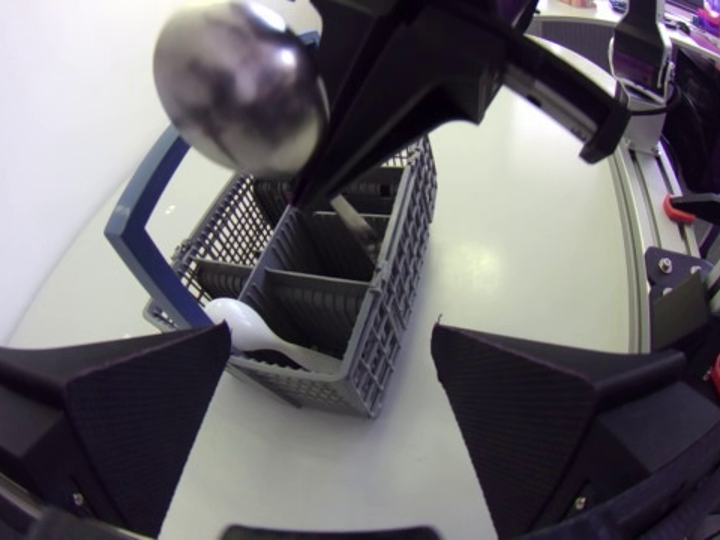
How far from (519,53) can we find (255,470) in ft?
1.006

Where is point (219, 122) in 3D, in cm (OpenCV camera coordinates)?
(-3.6, -3.9, 7.8)

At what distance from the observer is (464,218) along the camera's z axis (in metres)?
0.340

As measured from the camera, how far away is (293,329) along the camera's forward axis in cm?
25.3

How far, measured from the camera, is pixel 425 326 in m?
0.282

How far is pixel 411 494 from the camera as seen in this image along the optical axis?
204mm

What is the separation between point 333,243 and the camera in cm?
25.9

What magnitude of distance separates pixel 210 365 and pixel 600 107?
14.7cm

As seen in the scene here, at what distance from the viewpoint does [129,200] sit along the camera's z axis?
0.347ft

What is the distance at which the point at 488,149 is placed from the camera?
39.5 cm

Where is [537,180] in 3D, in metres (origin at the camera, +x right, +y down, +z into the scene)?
(0.208, -0.098, 0.346)

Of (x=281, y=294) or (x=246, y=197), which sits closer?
(x=281, y=294)

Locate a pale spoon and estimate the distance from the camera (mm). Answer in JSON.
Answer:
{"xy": [239, 318], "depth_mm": 184}

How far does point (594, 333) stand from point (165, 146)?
12.71 inches

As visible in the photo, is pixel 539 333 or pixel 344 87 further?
pixel 539 333

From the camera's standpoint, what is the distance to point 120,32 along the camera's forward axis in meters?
0.475

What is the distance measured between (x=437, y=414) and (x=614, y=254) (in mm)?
232

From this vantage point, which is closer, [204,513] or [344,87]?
[344,87]
